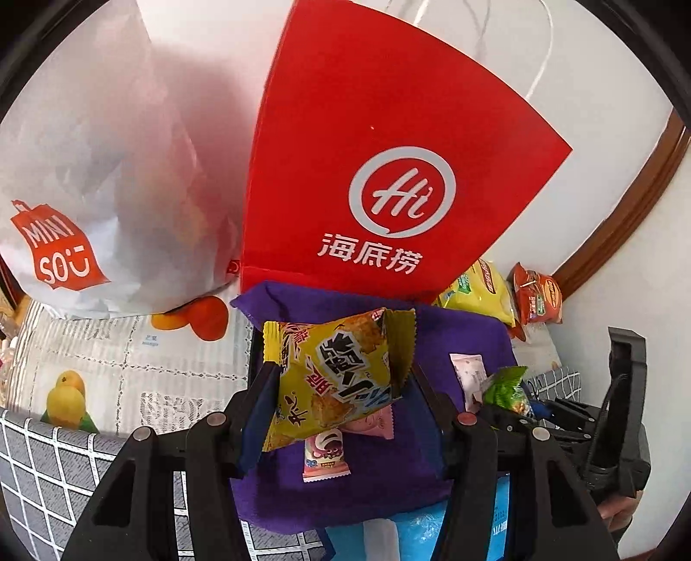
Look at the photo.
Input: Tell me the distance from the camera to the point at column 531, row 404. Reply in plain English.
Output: The estimated depth of the point at column 531, row 404 from the camera is 7.6 inches.
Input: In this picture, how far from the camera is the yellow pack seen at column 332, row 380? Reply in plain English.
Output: Seen from the camera, the yellow pack seen at column 332, row 380 lies at a depth of 3.9 inches.
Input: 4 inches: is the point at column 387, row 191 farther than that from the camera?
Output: yep
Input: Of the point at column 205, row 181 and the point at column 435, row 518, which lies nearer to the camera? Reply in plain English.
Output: Weighing the point at column 205, row 181 against the point at column 435, row 518 for camera distance, the nearer is the point at column 435, row 518.
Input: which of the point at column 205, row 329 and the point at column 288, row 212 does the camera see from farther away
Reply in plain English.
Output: As for the point at column 205, row 329 and the point at column 288, row 212, the farther away is the point at column 205, row 329.
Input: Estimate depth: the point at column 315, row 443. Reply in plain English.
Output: The point at column 315, row 443 appears at a camera distance of 7.0 inches.
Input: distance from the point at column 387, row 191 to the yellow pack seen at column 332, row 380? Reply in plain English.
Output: The actual distance between the point at column 387, row 191 and the yellow pack seen at column 332, row 380 is close to 5.6 inches.
